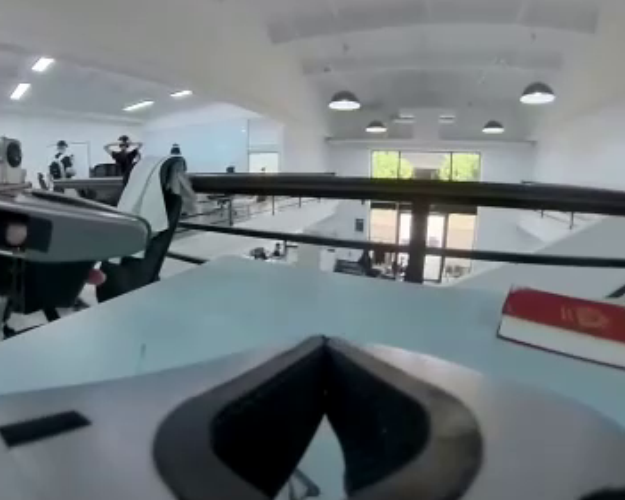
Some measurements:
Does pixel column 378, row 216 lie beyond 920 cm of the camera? no
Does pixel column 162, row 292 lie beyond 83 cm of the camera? no
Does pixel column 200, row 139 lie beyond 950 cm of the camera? no
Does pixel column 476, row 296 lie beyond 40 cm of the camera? yes
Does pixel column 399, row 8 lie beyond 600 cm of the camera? no
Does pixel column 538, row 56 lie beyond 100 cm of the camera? yes
